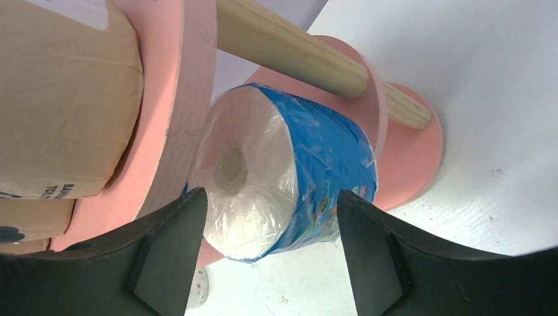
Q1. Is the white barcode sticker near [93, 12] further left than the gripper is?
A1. Yep

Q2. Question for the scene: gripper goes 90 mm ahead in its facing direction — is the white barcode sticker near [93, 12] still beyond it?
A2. Nope

